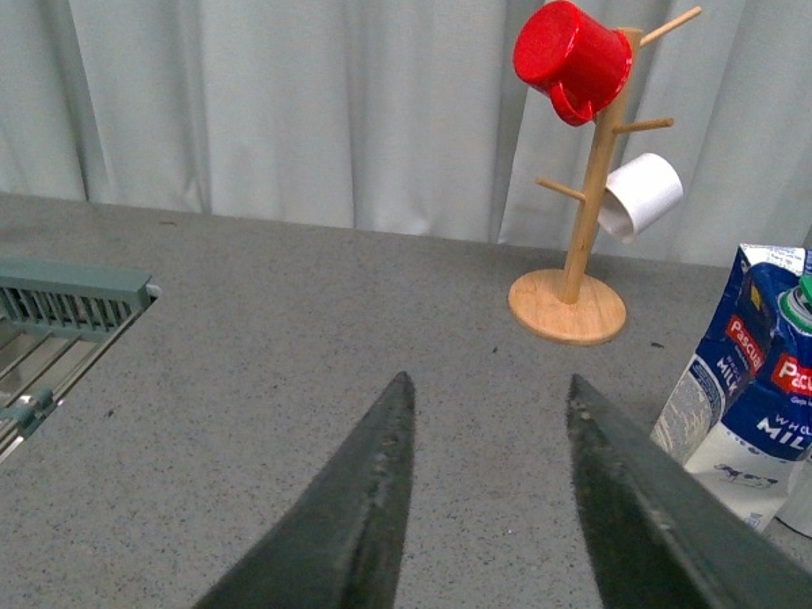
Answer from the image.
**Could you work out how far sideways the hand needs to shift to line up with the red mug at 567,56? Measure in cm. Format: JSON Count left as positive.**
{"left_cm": -8.9}

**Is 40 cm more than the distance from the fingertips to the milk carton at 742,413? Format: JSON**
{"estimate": true}

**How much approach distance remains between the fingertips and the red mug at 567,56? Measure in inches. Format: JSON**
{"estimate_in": 13.9}

